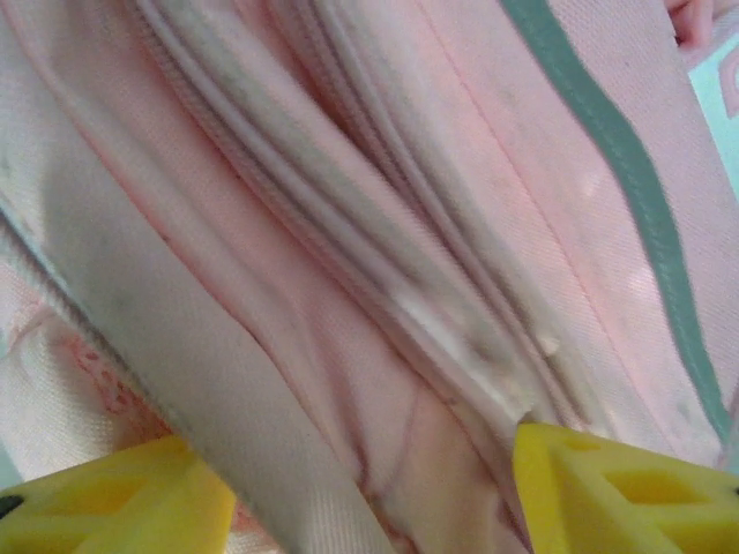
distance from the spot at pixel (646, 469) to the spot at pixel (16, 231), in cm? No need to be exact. 10cm
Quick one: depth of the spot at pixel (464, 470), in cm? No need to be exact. 10cm
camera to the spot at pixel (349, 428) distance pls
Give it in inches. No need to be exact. 3in
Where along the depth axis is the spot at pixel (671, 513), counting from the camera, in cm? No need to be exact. 6cm
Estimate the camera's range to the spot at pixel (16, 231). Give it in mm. 64mm
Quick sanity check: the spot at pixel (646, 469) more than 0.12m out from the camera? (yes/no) No
